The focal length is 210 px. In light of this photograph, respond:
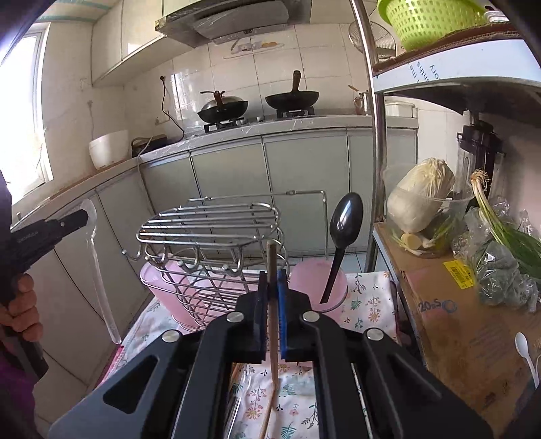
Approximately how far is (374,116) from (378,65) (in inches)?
5.32

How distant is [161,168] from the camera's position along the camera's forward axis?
1.039 meters

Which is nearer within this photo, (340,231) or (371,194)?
(340,231)

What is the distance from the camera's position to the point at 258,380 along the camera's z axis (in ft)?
0.794

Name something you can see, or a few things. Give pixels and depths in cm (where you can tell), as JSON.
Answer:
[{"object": "white plastic spoon", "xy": [526, 355]}, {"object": "cardboard box", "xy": [450, 321]}, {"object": "pink cup", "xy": [321, 284], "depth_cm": 19.3}, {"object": "floral cloth", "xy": [298, 405]}, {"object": "wire utensil rack", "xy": [210, 233]}, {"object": "wooden chopstick", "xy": [272, 331]}]

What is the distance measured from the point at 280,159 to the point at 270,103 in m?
0.397

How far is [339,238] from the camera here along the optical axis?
7.42 inches

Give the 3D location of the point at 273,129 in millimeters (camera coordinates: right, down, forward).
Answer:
(8, -422, 875)

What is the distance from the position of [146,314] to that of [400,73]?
67.3 centimetres

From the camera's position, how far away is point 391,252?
0.404 m

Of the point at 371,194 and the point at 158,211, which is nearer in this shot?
the point at 371,194

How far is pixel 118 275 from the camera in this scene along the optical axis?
2.798 ft

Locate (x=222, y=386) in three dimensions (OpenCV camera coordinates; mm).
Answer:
(-14, 48, 45)

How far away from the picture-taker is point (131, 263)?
961 millimetres

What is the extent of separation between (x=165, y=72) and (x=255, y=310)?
1.905 metres

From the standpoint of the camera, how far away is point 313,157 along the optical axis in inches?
36.36

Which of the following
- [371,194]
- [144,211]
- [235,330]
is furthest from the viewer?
[144,211]

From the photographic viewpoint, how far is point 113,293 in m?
0.792
